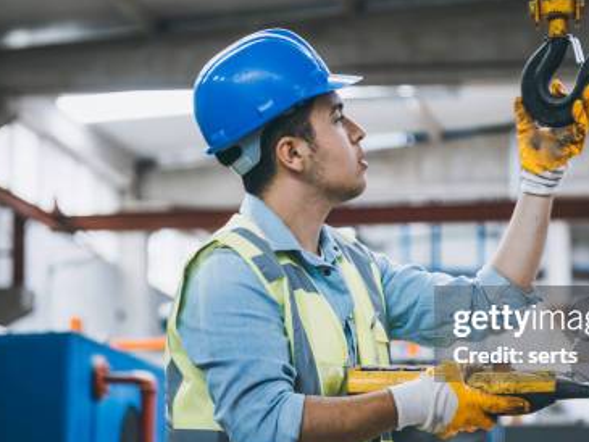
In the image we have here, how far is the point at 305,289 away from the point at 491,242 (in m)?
15.6

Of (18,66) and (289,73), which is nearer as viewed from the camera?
(289,73)

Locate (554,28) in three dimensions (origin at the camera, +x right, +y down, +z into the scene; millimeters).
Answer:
(472, -350, 2481)

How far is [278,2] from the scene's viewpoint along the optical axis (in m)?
12.1

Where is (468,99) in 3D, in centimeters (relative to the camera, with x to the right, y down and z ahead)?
(201, -140, 1577)

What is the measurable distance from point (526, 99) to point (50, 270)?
12.8m

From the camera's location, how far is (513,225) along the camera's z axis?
2607mm

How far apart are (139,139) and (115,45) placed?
13.9 ft

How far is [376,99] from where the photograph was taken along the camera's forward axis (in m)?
15.0

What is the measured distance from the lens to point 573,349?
7.37 ft

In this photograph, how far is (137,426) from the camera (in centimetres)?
424

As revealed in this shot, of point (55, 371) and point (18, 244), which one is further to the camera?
point (18, 244)

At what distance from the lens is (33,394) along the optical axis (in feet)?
11.9

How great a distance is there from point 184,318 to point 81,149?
1310cm

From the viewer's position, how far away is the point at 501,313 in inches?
94.0

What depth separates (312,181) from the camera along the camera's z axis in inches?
102

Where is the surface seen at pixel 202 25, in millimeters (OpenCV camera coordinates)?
(-826, -1762, 12387)

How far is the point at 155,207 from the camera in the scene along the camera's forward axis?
16.7m

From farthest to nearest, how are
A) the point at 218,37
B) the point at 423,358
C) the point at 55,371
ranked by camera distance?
the point at 218,37 > the point at 423,358 > the point at 55,371

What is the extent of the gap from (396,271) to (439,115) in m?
14.1

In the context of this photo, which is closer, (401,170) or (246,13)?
(246,13)

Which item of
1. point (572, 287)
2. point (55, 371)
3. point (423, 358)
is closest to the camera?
point (572, 287)

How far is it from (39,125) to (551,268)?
636 centimetres
